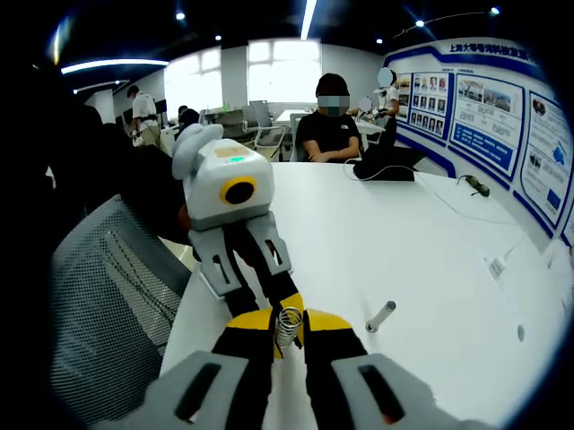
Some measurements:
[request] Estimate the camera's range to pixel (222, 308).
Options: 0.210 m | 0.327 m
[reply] 0.210 m
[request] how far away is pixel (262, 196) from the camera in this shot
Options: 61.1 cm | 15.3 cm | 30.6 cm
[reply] 15.3 cm
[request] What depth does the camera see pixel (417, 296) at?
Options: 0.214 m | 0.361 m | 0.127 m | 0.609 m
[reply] 0.214 m
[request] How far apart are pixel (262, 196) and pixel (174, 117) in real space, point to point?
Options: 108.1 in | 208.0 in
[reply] 208.0 in
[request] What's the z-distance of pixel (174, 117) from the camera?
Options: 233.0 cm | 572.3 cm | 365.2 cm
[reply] 365.2 cm
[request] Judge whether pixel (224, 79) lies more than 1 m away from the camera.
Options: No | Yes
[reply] Yes
